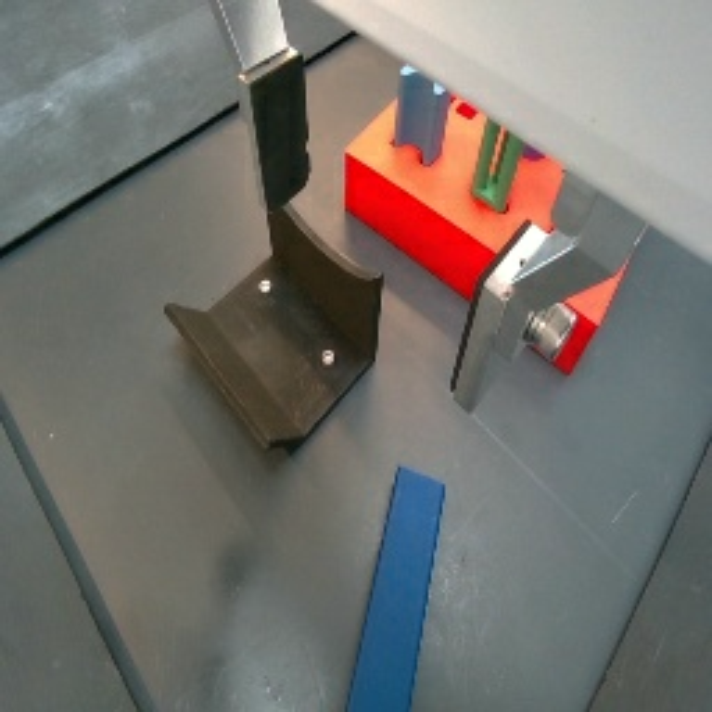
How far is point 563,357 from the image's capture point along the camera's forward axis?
0.34m

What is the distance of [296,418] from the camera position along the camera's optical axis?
1.029 feet

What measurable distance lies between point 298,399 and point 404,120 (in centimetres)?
20.1

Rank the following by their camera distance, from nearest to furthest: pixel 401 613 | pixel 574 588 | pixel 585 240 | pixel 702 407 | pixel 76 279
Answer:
pixel 585 240 < pixel 401 613 < pixel 574 588 < pixel 702 407 < pixel 76 279

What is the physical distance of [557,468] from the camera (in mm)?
307

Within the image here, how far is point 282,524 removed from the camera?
28.8 cm

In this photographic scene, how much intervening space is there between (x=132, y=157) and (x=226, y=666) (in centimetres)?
36.8

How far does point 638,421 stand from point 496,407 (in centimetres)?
10.7

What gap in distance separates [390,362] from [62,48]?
380 millimetres

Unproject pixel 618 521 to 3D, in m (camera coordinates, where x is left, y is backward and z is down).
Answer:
(-0.183, -0.291, 0.084)

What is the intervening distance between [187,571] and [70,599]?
65mm

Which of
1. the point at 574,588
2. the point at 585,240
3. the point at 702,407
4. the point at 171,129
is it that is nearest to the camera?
the point at 585,240

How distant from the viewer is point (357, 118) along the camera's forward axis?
486mm

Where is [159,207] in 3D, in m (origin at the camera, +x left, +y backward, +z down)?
(0.182, -0.418, -0.108)

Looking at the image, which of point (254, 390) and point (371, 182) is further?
point (371, 182)

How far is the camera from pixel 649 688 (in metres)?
0.23

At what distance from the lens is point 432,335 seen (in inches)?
14.04

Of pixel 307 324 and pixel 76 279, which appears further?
pixel 76 279

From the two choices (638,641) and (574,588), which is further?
(574,588)

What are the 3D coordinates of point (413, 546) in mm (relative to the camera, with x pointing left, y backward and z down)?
(-39, -262, 87)

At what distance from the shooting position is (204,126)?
47.3cm

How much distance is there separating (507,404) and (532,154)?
0.17 metres

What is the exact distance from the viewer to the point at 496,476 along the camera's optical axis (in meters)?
0.30
